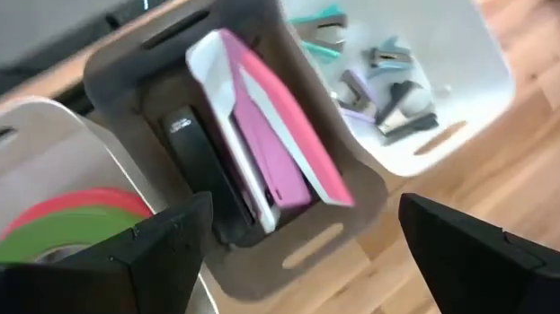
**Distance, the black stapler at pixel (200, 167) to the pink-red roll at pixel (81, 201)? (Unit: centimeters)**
Close to 7.8 centimeters.

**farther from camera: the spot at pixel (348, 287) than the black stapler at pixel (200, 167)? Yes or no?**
Yes

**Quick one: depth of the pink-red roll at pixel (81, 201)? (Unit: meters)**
The pink-red roll at pixel (81, 201) sits about 0.184 meters away.

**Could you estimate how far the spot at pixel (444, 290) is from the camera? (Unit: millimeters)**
Somewhere near 81 millimeters.

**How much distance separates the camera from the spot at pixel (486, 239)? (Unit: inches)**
Looks like 2.7 inches.

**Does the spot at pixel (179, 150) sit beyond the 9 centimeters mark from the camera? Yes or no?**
Yes

